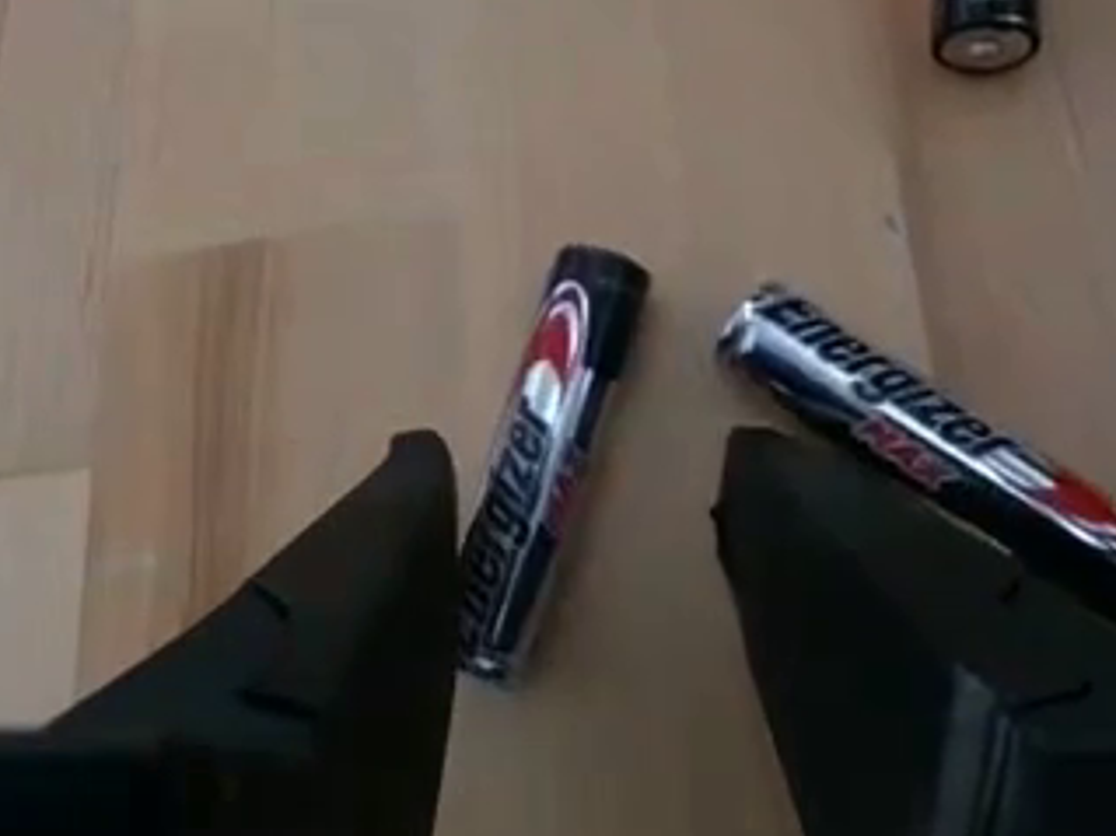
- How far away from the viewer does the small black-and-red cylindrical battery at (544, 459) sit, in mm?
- 108 mm
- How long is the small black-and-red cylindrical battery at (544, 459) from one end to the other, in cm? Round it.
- 4 cm
